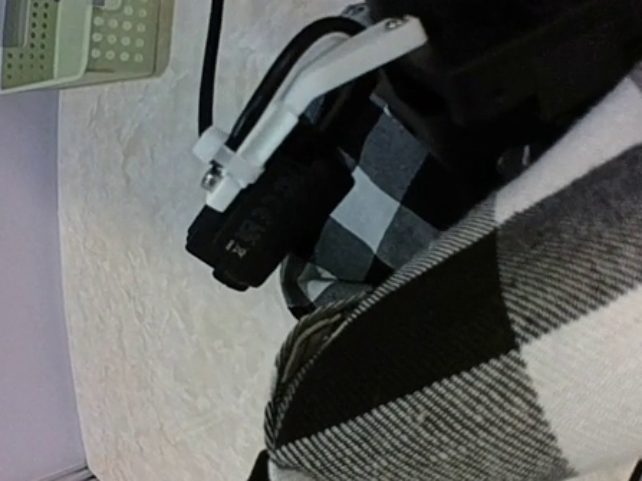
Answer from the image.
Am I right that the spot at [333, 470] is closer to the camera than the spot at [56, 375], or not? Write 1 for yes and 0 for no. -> 1
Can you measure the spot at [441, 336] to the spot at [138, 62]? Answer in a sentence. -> The real-world distance between the spot at [441, 336] and the spot at [138, 62] is approximately 17.1 in.
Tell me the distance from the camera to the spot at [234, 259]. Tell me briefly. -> The spot at [234, 259] sits 5.3 in from the camera.
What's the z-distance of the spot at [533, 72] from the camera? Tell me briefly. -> The depth at the spot at [533, 72] is 3.4 in.
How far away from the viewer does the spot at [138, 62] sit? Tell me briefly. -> The spot at [138, 62] sits 16.3 in from the camera.
